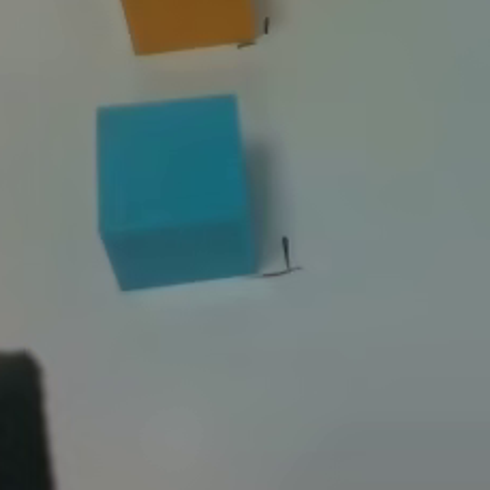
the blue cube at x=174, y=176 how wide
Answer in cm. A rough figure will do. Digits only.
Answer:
4
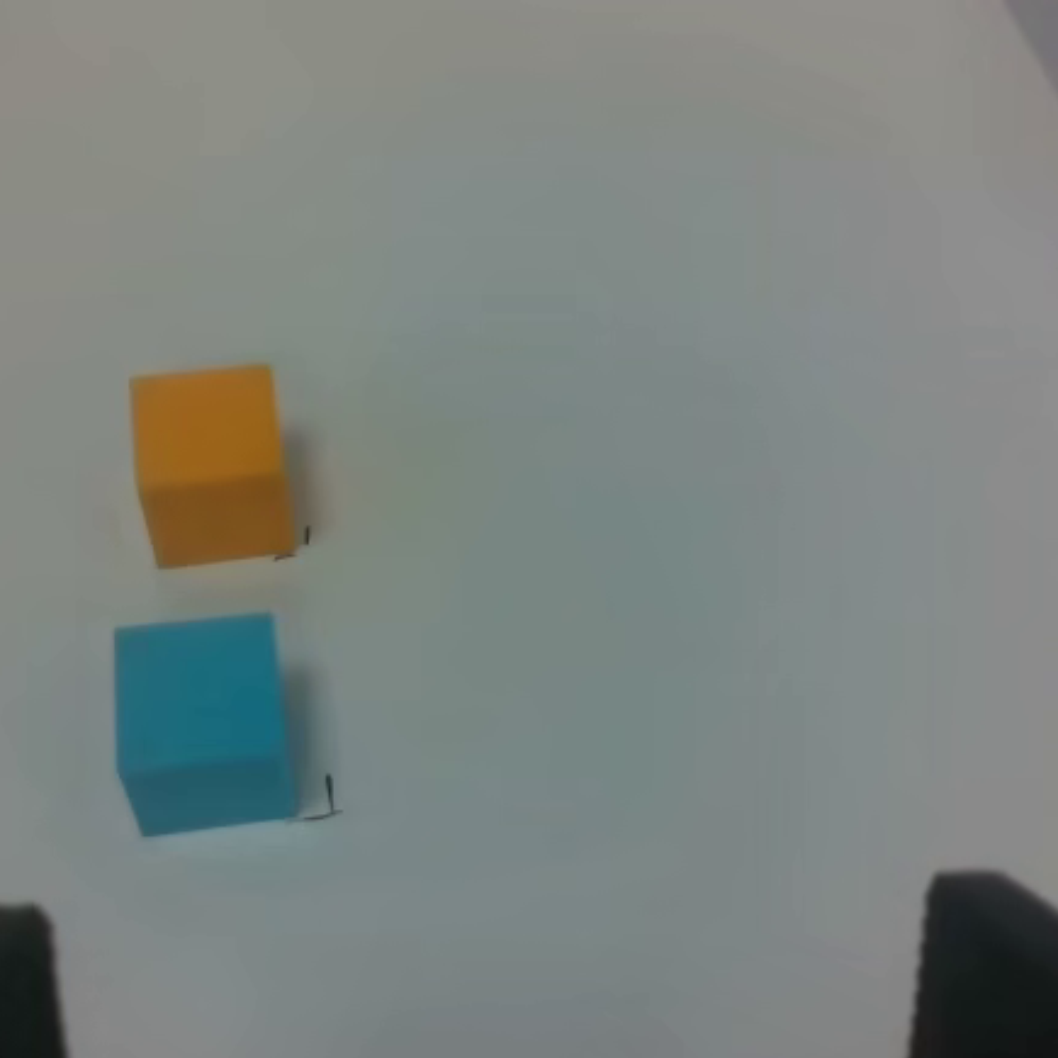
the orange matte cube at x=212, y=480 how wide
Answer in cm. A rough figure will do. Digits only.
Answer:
4
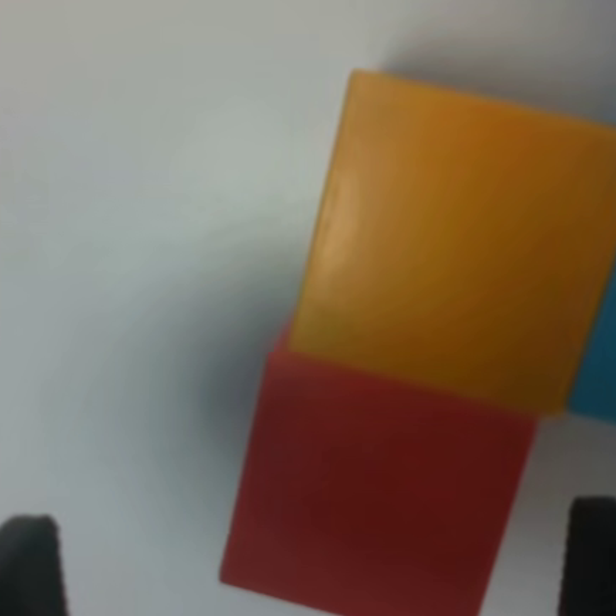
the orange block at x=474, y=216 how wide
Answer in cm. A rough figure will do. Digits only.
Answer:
4
